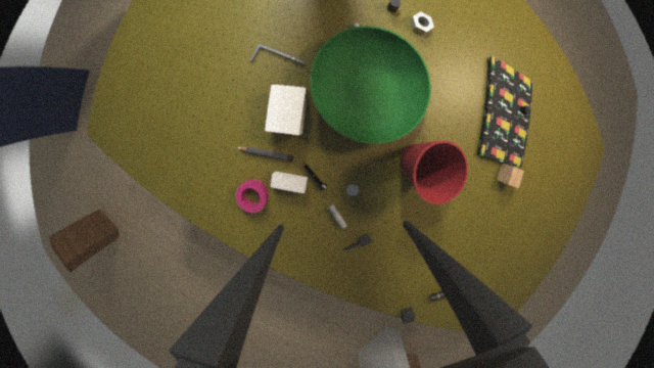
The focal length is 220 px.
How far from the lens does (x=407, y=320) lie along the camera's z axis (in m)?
0.39

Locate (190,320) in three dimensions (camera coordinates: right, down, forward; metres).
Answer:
(-1.241, 1.241, 1.433)

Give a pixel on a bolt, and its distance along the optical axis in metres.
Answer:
(315,178), 0.327 metres

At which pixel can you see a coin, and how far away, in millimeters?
(353, 189), 339 millimeters

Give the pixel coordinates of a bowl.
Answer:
[370, 84]

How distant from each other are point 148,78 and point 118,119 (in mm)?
129

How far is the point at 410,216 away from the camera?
35.3 cm

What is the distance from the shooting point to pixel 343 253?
37.2 cm

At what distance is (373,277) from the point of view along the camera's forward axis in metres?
0.39

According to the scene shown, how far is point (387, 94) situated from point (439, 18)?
0.18 meters

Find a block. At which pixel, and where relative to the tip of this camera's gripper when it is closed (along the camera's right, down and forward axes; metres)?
(288,182), offset (-0.069, -0.032, 0.163)

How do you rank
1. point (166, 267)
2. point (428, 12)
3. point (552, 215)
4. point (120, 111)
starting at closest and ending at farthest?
point (428, 12)
point (120, 111)
point (552, 215)
point (166, 267)

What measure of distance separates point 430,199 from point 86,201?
2.59 meters

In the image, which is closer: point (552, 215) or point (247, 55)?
point (247, 55)

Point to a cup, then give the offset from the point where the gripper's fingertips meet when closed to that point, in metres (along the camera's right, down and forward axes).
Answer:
(435, 170), offset (0.157, -0.052, 0.157)

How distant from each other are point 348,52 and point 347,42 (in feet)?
0.06

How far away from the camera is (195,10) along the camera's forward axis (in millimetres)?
254

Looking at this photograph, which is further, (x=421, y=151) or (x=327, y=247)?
(x=327, y=247)

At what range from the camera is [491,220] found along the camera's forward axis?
35.7cm

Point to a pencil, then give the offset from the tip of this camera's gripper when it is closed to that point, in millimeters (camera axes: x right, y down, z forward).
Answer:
[268,153], offset (-101, -76, 164)

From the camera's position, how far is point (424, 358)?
1.57 meters

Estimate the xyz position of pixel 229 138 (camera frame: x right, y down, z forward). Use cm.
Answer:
(-15.6, -7.3, 32.0)

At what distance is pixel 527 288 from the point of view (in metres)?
0.43
